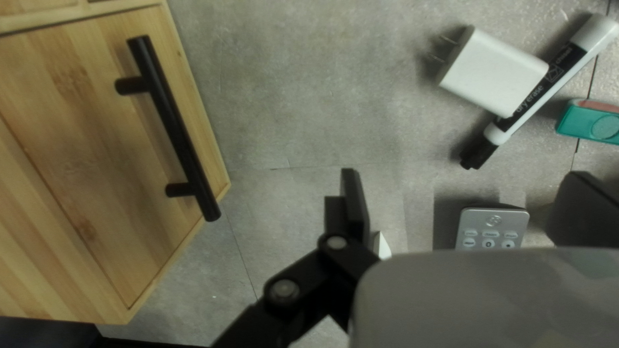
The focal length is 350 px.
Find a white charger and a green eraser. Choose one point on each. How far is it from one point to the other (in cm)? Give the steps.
White charger: pixel (491, 72), depth ≈ 21.9 cm
Green eraser: pixel (590, 120), depth ≈ 21.9 cm
Offset in the image plane ≈ 6.9 cm
Depth offset = 21.9 - 21.9 = 0.0 cm
Straight-line distance = √(offset in the image plane² + depth offset²) = √(6.9² + 0.0²) = 6.9 cm
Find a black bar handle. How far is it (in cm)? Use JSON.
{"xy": [151, 82], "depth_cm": 20.2}
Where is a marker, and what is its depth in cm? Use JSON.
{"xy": [598, 32], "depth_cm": 20.2}
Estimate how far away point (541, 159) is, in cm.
26.5
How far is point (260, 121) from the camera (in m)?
0.301
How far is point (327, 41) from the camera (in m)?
0.255
